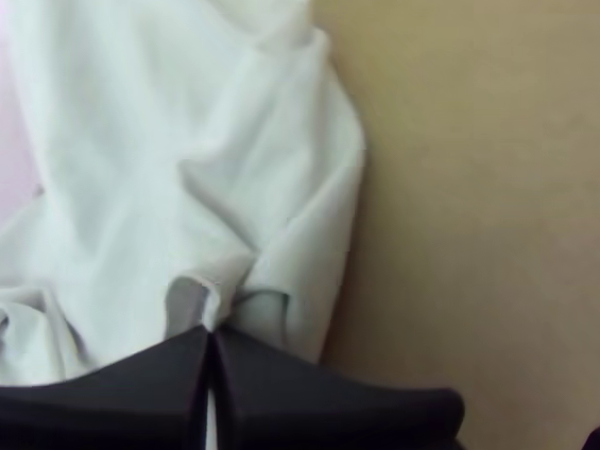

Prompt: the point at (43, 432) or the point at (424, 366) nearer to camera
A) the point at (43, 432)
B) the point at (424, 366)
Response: A) the point at (43, 432)

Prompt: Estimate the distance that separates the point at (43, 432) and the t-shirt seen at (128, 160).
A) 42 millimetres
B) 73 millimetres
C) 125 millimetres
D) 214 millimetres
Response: D) 214 millimetres

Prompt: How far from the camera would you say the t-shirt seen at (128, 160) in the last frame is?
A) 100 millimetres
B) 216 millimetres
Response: B) 216 millimetres

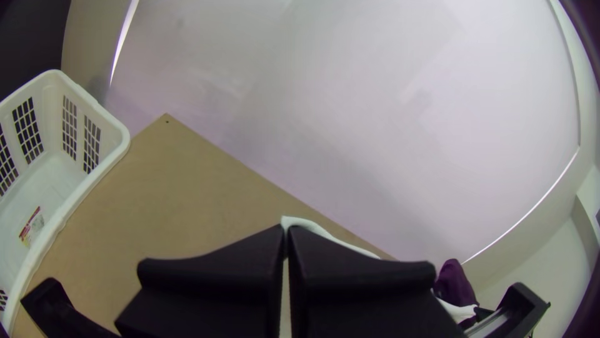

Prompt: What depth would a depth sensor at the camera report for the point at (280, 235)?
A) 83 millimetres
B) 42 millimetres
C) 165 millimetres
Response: A) 83 millimetres

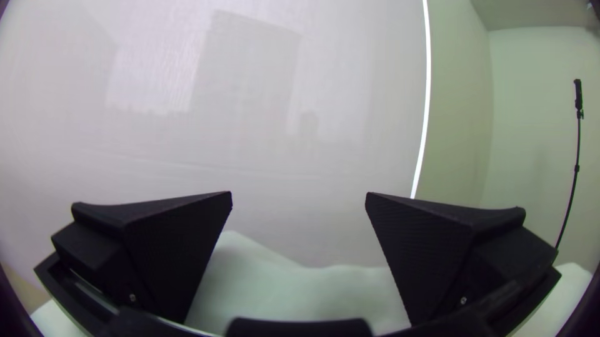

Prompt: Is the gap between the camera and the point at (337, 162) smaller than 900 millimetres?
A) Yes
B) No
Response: A) Yes

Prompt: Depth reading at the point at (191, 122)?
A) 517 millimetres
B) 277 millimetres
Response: B) 277 millimetres

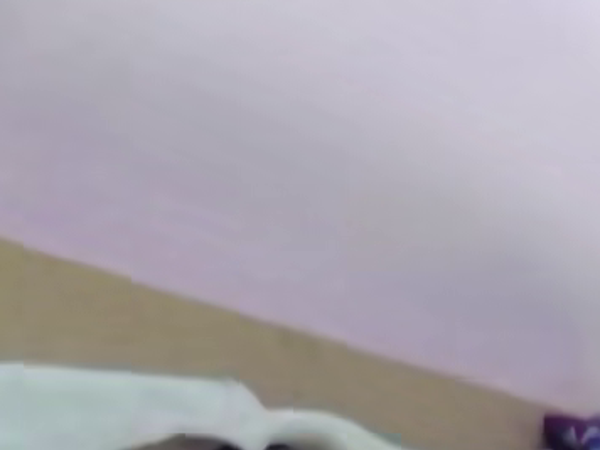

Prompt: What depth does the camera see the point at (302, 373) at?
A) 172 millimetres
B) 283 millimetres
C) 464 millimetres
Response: C) 464 millimetres

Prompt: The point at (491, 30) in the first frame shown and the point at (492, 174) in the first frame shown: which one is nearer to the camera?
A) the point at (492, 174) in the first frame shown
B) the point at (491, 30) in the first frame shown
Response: A) the point at (492, 174) in the first frame shown

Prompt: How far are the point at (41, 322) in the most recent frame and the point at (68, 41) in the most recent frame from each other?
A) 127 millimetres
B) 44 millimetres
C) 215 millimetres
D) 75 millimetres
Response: C) 215 millimetres

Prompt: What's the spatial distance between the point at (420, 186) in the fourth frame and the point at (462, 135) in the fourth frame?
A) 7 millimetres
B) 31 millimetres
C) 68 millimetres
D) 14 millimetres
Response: C) 68 millimetres

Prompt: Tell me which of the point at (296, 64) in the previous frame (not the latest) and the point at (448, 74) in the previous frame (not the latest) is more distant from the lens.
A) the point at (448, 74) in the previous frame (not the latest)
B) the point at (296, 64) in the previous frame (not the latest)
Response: A) the point at (448, 74) in the previous frame (not the latest)

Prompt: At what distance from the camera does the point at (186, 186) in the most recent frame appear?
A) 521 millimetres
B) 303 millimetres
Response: A) 521 millimetres

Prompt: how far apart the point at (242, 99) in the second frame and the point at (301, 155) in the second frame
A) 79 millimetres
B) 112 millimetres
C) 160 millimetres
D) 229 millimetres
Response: D) 229 millimetres

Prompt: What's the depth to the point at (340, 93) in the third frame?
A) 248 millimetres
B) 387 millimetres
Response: B) 387 millimetres

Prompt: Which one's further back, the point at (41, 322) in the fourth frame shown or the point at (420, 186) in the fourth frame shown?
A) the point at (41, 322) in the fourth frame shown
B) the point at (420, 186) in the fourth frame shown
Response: B) the point at (420, 186) in the fourth frame shown

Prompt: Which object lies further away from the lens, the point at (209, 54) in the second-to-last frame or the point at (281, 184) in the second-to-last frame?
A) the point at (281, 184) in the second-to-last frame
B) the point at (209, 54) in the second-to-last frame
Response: A) the point at (281, 184) in the second-to-last frame

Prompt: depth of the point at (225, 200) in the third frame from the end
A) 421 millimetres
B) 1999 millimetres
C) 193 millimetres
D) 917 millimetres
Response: A) 421 millimetres

